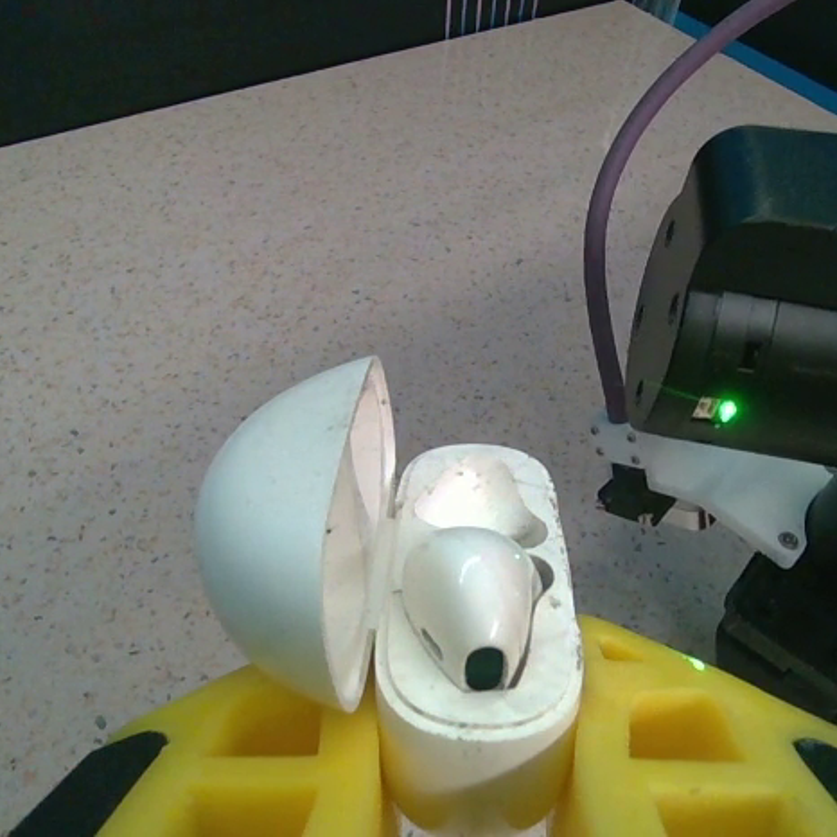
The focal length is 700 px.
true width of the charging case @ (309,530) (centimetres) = 4.4
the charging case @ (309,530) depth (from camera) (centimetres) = 6.0
